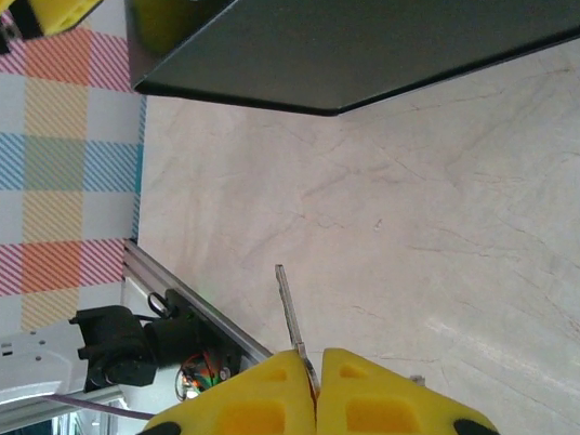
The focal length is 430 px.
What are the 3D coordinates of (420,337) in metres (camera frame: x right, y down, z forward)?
(0.094, 0.086, 0.301)

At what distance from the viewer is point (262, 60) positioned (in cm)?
22.5

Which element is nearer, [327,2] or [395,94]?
[327,2]

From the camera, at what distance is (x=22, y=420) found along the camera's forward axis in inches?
28.92

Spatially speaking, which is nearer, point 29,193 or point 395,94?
point 395,94

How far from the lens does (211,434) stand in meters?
0.063

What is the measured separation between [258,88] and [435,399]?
234mm

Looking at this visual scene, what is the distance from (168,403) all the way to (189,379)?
10.8 cm

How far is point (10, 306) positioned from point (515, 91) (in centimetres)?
78.5

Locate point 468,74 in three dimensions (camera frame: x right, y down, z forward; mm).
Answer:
(115, -92, 267)

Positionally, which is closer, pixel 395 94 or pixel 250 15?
pixel 250 15

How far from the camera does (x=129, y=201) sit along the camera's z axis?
0.790 m

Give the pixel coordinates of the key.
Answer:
(290, 316)

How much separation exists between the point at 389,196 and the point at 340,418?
0.880 ft

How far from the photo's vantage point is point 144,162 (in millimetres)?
717

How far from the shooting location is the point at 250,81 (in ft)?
0.840

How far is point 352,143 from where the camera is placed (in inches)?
13.71

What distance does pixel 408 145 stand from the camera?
1.002 feet
